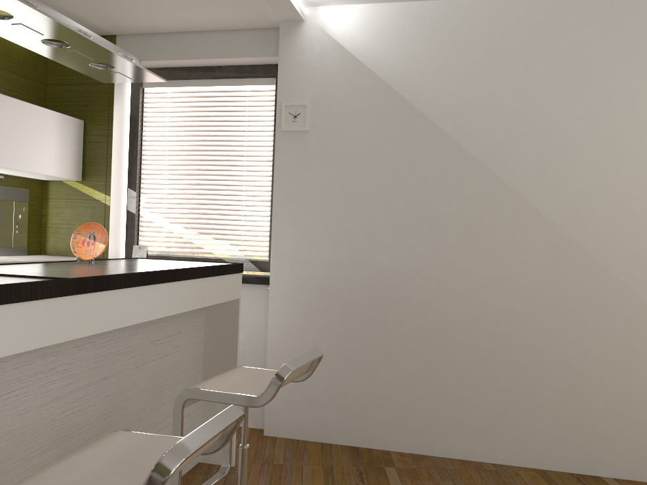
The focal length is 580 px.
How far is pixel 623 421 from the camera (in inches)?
128

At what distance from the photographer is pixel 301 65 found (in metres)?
3.70

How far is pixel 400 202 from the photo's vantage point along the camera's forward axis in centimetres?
356

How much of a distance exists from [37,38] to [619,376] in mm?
3308

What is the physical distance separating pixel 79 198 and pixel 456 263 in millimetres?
2689

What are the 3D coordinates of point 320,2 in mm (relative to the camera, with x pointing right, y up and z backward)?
(-20, 1491, -3612)

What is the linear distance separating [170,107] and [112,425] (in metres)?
2.53

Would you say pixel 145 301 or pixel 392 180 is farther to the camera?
pixel 392 180

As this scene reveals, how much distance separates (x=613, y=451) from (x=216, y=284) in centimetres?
241

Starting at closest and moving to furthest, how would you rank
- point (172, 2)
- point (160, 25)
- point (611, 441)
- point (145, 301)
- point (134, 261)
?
point (145, 301), point (134, 261), point (611, 441), point (172, 2), point (160, 25)

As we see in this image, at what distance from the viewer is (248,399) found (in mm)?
1993

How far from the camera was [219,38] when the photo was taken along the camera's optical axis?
156 inches

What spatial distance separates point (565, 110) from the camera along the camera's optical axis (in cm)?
334

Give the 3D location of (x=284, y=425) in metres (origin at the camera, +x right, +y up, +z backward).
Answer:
(-0.25, -1.17, -3.72)

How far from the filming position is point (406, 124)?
3.55 metres

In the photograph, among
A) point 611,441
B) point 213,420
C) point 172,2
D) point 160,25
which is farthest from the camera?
point 160,25

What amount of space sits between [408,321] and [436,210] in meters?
0.69

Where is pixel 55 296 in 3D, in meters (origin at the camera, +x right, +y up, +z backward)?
(-0.80, -0.16, -1.75)

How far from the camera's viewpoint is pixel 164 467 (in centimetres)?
115

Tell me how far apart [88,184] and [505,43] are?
2952 millimetres

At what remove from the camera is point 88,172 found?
418cm

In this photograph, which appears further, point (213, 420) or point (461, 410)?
point (461, 410)
